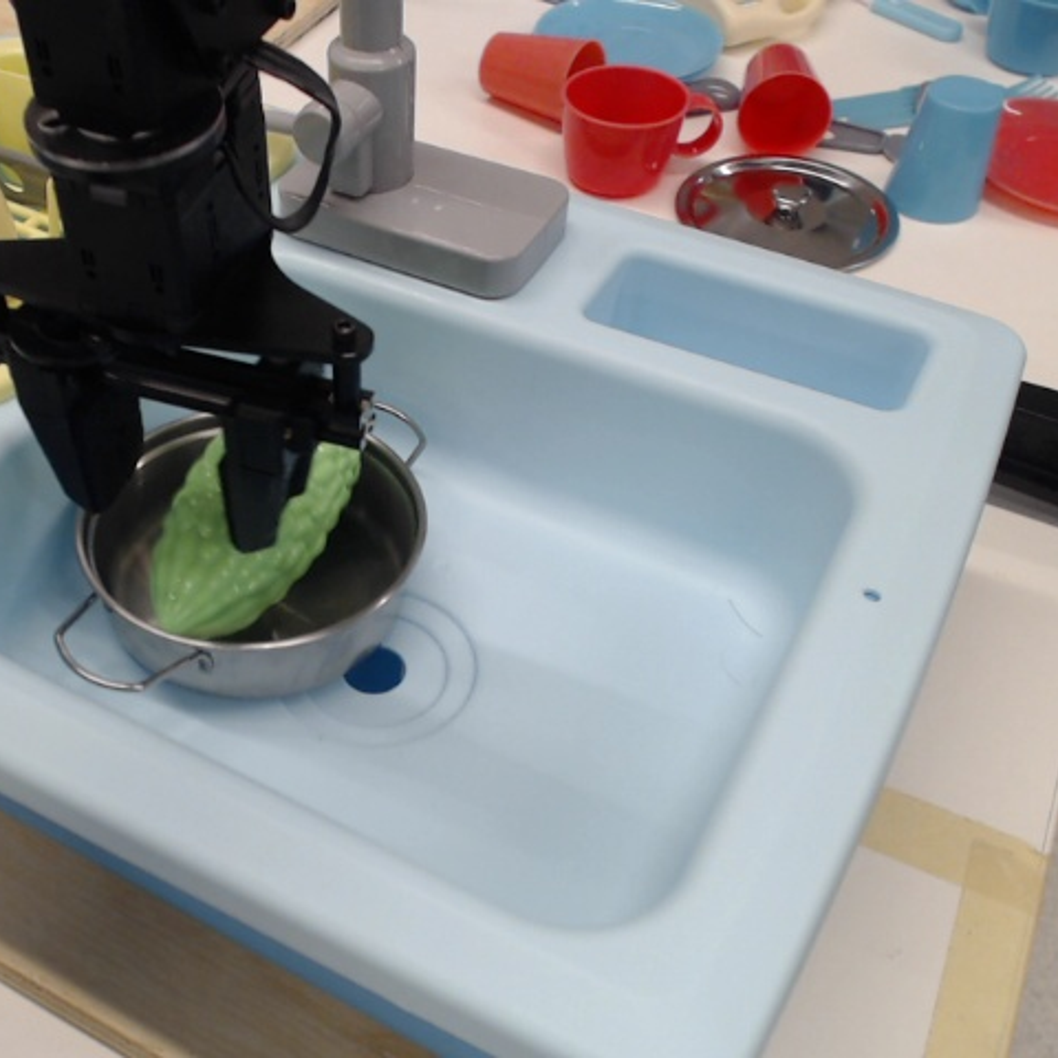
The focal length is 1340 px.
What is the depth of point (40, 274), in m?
0.306
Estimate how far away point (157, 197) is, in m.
0.265
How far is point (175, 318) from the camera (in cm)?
28.6
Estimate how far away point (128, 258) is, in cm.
27.9
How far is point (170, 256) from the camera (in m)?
0.274
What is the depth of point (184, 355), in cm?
31.2
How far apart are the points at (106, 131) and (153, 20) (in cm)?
2.5
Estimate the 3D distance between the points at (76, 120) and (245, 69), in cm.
4.2
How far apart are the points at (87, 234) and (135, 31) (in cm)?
5.1
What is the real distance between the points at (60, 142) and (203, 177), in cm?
3.1
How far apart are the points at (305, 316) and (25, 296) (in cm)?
6.5
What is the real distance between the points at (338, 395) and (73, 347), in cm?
6.7
